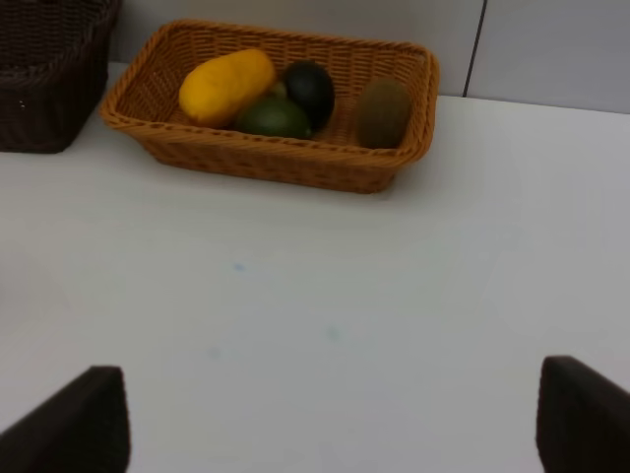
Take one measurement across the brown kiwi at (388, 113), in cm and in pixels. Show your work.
Real size ~ 5.1 cm
Edge pixels: (356, 113), (409, 113)
Apparent size = 409 - 356 = 53 px
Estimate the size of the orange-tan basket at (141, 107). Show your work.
Real size ~ 29.6 cm
Edge pixels: (113, 88), (433, 123)
Apparent size = sqrt((433 - 113)**2 + (123 - 88)**2) = 322 px
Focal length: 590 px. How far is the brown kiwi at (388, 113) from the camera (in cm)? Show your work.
Depth = focal length * real size / apparent size = 590 * 5.1 / 53 = 56.8 cm
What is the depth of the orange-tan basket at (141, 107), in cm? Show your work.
Depth = focal length * real size / apparent size = 590 * 29.6 / 322 = 54.2 cm
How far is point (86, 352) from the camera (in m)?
0.434
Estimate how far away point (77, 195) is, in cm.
55.0
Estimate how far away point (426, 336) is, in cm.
44.5
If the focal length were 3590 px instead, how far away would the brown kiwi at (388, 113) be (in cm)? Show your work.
Depth = focal length * real size / apparent size = 3590 * 5.1 / 53 = 345.5 cm
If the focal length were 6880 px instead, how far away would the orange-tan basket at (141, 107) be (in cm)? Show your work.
Depth = focal length * real size / apparent size = 6880 * 29.6 / 322 = 632.4 cm
